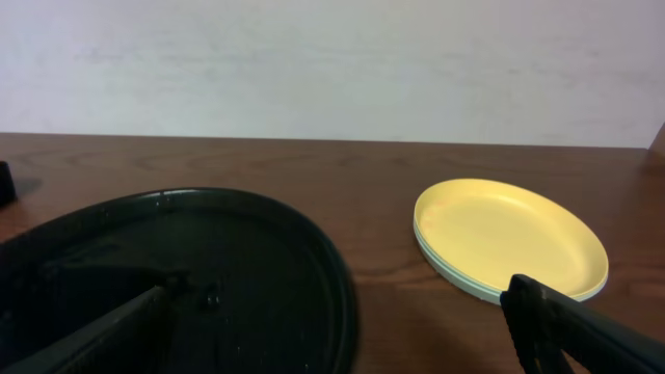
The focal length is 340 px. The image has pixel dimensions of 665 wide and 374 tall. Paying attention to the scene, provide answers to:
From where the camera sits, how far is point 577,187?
47.5cm

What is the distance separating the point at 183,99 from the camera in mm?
588

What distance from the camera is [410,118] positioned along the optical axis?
589 mm

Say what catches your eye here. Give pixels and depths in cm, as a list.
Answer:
- plates (508,239): 36.4 cm
- round black tray (260,281): 31.7 cm

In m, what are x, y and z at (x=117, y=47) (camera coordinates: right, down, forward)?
(-0.348, -0.228, 0.549)

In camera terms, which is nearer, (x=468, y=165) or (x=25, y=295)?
(x=25, y=295)

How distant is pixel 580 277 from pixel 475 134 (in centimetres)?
33.7

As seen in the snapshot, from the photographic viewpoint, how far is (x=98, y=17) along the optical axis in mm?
527

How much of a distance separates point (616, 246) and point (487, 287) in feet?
0.63

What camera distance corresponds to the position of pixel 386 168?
0.52 meters

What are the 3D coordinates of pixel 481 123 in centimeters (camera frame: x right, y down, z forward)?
(26.6, -10.9, 58.6)

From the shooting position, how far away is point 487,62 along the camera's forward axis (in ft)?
1.76

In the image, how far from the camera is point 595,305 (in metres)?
0.30

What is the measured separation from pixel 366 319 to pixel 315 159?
0.31m

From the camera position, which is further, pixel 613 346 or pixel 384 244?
pixel 384 244

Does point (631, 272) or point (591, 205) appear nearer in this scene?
point (631, 272)

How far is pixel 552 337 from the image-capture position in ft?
0.25

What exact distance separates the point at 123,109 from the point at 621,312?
0.74 m
